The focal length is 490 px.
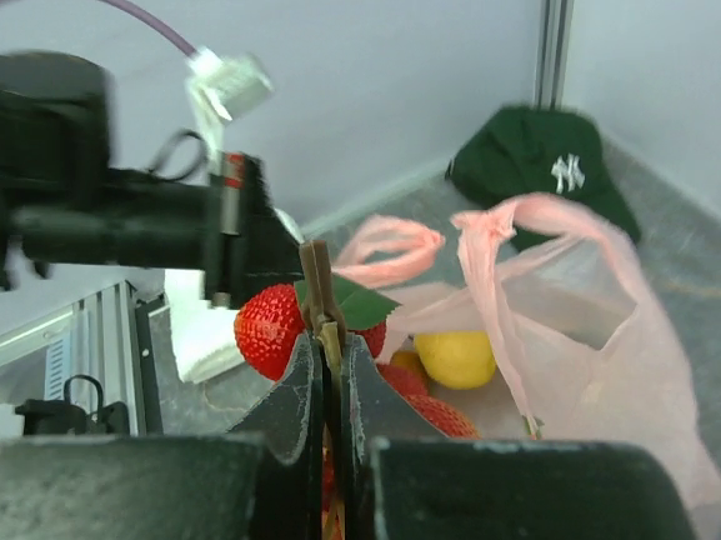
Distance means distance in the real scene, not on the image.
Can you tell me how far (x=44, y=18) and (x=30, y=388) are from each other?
0.475 meters

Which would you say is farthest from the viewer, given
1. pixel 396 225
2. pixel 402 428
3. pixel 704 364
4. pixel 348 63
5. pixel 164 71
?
pixel 348 63

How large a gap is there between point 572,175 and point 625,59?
0.599ft

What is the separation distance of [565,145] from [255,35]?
385 millimetres

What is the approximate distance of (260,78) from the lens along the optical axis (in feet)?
0.976

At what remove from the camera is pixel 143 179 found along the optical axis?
0.952 feet

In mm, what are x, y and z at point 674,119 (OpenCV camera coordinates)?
(373, -179, 594)

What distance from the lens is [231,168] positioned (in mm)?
293

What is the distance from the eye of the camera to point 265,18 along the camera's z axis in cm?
56.2

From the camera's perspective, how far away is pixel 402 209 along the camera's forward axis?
70.7 cm

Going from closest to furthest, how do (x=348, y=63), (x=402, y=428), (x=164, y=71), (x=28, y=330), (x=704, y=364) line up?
(x=402, y=428) → (x=704, y=364) → (x=164, y=71) → (x=348, y=63) → (x=28, y=330)

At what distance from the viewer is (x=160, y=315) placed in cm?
68.9

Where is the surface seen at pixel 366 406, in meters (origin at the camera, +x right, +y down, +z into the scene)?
(0.001, 0.025, 0.089)

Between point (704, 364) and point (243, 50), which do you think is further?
point (243, 50)

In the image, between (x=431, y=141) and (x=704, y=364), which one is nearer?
(x=704, y=364)

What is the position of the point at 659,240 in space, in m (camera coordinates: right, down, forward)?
(0.350, -0.034, 0.583)

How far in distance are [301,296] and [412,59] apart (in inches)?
23.14

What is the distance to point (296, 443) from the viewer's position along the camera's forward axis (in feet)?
0.233

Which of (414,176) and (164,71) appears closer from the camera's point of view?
(164,71)

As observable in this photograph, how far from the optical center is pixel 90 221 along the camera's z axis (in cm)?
27.2

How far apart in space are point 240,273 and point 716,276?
0.516m

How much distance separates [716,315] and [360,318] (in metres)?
0.507

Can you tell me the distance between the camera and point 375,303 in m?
0.174
